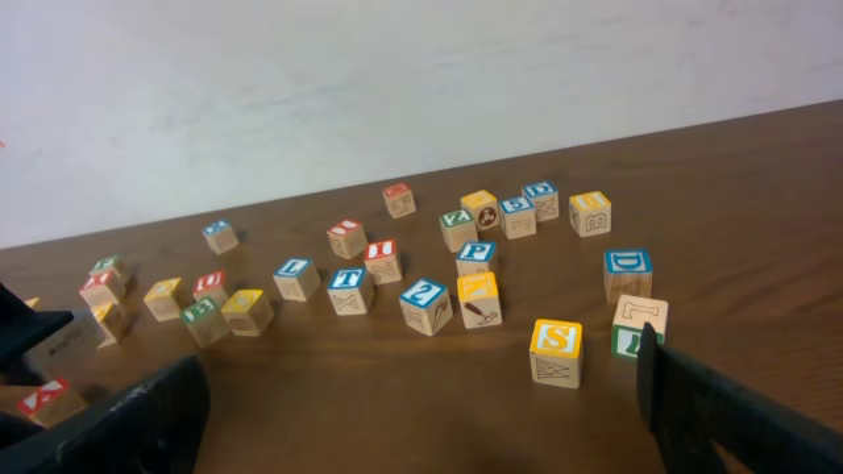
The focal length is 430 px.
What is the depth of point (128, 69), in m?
0.571
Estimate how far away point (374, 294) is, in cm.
40.3
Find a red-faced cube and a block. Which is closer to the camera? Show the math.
Red-faced cube: at (382, 261), depth ≈ 40.1 cm
Block: at (557, 335), depth ≈ 27.4 cm
Comparison: 27.4 < 40.1
Closer to the camera: block
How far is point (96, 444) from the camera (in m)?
0.062
